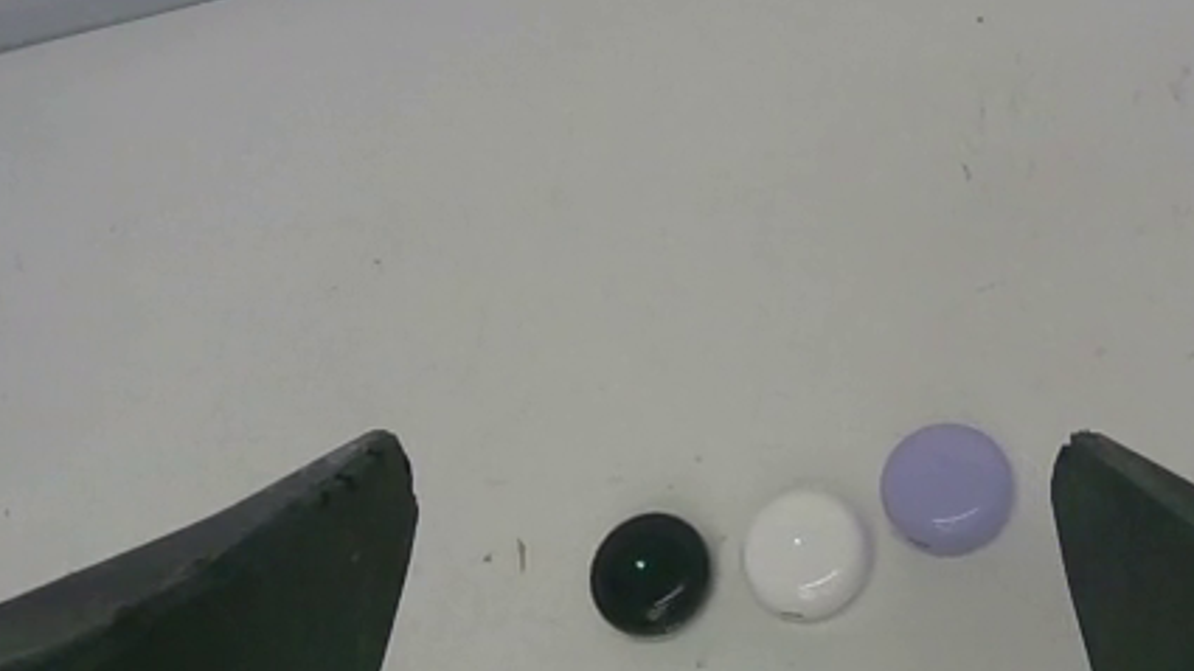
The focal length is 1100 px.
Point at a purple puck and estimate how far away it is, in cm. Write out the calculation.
Pixel: (945, 484)
Edge pixels: (880, 489), (1012, 489)
Apparent size = 1012 − 880 = 132 px
Physical size ≈ 4.9 cm
Depth = focal length × physical size / apparent size = 1100 × 4.9 / 132 = 40.8 cm
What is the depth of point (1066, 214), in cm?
47.9
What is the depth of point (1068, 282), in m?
0.46
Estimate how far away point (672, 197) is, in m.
0.56
